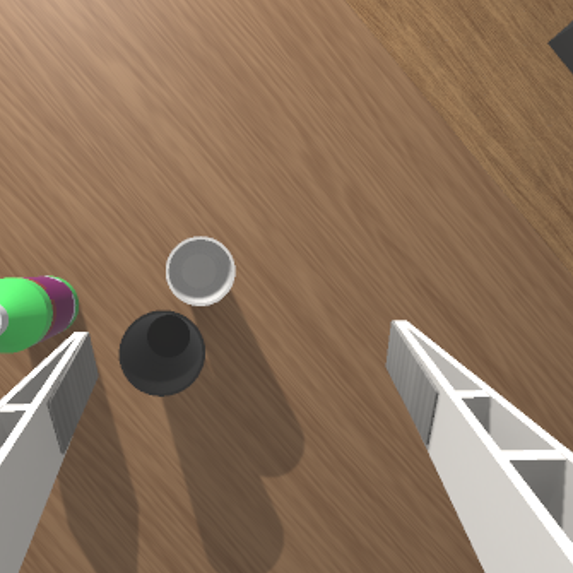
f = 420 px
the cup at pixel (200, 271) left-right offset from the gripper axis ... Left 4 cm
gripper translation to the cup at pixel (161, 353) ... Left 9 cm, down 24 cm, forward 32 cm
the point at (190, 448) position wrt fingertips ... Left 5 cm, down 34 cm, forward 27 cm
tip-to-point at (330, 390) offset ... Right 12 cm, down 29 cm, forward 32 cm
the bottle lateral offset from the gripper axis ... Left 19 cm
